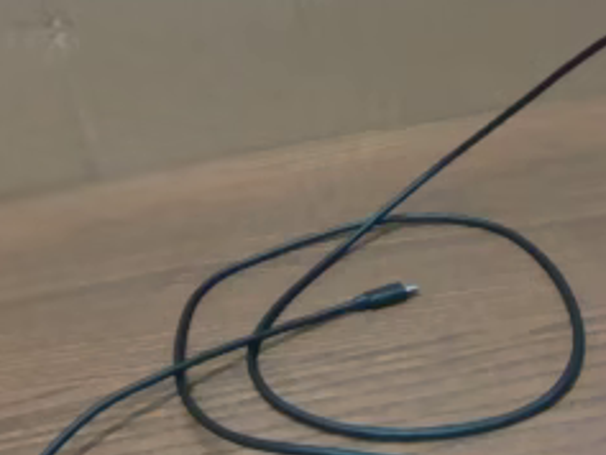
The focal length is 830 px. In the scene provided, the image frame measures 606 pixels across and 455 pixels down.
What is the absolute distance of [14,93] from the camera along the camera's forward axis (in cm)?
60.6

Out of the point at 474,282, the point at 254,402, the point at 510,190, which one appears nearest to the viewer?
the point at 254,402

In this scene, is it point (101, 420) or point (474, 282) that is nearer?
point (101, 420)

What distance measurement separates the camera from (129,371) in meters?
0.414

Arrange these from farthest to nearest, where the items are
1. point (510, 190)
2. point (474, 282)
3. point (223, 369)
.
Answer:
point (510, 190) > point (474, 282) > point (223, 369)

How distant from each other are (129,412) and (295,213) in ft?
0.616

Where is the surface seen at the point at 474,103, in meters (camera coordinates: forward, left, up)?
(0.615, -0.123, 0.090)

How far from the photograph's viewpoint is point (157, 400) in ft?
1.286

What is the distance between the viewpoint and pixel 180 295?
1.538ft

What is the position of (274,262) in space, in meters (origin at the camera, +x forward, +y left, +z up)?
(0.481, 0.018, -0.020)

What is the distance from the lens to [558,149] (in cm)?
54.2

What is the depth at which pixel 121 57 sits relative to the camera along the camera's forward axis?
0.595m

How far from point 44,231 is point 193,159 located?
127mm

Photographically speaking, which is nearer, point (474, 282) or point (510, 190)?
point (474, 282)

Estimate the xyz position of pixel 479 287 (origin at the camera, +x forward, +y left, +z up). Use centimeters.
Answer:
(42.5, -8.7, -3.0)

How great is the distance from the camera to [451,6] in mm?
582

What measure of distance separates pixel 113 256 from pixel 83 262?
21 millimetres

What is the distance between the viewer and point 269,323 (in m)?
0.427

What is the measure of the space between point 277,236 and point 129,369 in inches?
5.31

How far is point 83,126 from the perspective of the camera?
619 millimetres

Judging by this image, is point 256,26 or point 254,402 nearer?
point 254,402

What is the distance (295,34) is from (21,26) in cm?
19.8

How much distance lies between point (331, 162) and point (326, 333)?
199 mm
